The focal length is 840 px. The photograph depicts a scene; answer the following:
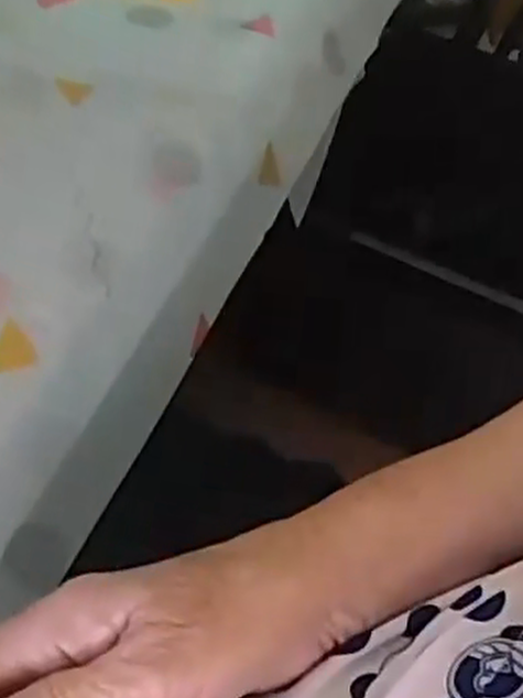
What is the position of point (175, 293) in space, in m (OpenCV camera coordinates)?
(-0.046, -0.029, 0.444)

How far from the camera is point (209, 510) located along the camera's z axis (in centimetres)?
40.7

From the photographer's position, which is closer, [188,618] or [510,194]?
[188,618]

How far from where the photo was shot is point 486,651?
0.259 meters

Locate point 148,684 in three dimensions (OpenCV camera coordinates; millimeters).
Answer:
(-34, 100, 250)

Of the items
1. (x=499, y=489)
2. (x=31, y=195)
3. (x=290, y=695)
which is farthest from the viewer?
(x=31, y=195)

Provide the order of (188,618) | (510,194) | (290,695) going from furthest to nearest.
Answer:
(510,194), (290,695), (188,618)

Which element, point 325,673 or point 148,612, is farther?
point 325,673

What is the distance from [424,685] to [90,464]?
183mm

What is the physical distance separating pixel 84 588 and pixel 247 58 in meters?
0.386

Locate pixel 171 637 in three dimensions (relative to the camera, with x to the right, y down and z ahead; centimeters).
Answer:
(-2.7, 8.7, 25.4)

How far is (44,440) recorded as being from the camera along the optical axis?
373 millimetres

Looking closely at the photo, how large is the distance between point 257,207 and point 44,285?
153 mm

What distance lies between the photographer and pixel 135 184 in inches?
18.49

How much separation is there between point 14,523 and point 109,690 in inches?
4.70

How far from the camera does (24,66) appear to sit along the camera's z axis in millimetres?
513

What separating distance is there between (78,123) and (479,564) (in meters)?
0.333

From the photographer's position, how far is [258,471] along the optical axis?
417mm

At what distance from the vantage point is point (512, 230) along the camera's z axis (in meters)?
1.044

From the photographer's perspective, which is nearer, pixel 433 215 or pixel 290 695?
pixel 290 695

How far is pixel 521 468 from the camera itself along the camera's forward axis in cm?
32.3

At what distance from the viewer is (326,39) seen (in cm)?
62.0

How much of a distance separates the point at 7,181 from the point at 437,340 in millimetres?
423
